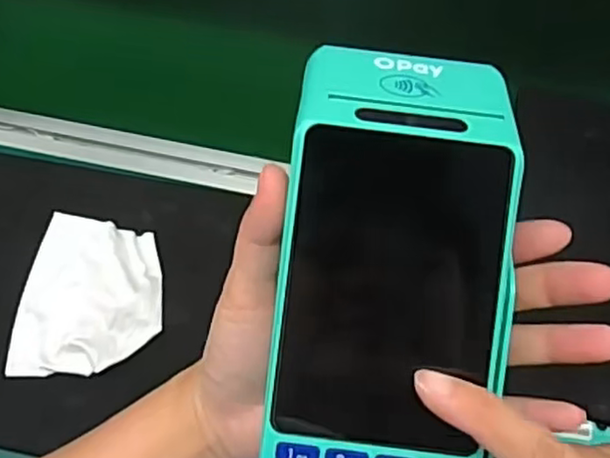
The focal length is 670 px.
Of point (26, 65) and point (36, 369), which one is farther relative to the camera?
point (26, 65)

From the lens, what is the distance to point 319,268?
1.452ft

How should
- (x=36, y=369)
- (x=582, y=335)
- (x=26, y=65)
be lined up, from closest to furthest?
(x=582, y=335), (x=36, y=369), (x=26, y=65)

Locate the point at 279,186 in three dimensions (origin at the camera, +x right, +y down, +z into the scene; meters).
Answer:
(-0.008, -0.015, 0.223)

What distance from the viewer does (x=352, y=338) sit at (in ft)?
1.464

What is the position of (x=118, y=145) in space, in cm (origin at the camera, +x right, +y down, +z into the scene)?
(-18.9, -8.7, 67.5)

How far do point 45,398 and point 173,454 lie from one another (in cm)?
33.5

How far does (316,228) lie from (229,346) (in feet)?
0.637

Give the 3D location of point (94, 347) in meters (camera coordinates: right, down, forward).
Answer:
(-0.172, 0.093, 0.565)

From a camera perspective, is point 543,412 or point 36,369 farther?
point 36,369

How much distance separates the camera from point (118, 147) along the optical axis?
0.672m

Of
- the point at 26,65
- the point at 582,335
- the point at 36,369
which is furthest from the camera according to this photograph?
the point at 26,65

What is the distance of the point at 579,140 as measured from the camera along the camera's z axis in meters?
0.524

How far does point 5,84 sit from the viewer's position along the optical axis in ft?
3.793

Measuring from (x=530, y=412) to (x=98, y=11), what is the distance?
111.3 centimetres

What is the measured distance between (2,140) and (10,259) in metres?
0.135

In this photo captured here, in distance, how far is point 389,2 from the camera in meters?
1.027

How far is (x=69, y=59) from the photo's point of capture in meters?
1.169

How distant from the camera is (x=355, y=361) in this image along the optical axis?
445 mm

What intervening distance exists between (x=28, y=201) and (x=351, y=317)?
13.71 inches

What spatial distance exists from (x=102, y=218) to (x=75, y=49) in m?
0.673

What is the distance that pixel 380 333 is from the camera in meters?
0.445
